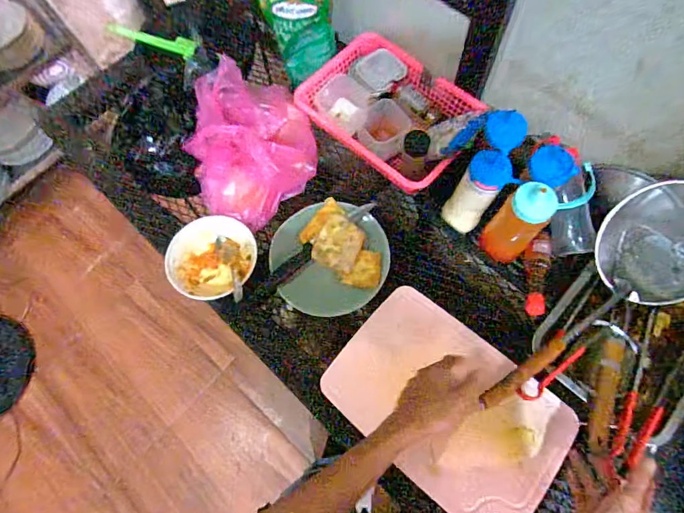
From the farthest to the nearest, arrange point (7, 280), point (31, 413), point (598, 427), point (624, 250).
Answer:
point (7, 280) → point (31, 413) → point (624, 250) → point (598, 427)

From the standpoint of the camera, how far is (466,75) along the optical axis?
0.700 meters

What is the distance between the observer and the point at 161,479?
1335 millimetres

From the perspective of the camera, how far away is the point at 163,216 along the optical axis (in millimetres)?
758

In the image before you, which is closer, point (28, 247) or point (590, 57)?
point (590, 57)

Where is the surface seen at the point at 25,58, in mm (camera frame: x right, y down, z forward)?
(-1080, -678, 1390)

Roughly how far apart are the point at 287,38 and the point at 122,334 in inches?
49.57

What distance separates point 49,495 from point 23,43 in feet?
5.020

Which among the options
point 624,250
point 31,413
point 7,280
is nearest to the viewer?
point 624,250

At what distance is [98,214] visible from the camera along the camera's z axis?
161.6 cm

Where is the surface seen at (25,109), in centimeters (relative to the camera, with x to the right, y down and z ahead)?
(-115.7, -54.1, 148.9)

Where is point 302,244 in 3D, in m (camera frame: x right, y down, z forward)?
(-0.070, -0.021, 0.702)

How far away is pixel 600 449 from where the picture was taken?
505mm

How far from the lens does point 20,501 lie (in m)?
1.346

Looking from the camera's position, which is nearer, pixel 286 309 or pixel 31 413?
pixel 286 309

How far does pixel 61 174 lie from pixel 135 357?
0.792m

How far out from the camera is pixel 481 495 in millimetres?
572

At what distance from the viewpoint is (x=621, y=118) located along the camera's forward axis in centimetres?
57.8

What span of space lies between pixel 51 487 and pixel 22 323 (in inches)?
23.05

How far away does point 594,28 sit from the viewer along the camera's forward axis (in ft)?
1.784

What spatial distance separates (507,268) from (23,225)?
1813mm

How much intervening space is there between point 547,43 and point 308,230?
1.568ft

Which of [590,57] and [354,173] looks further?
[354,173]
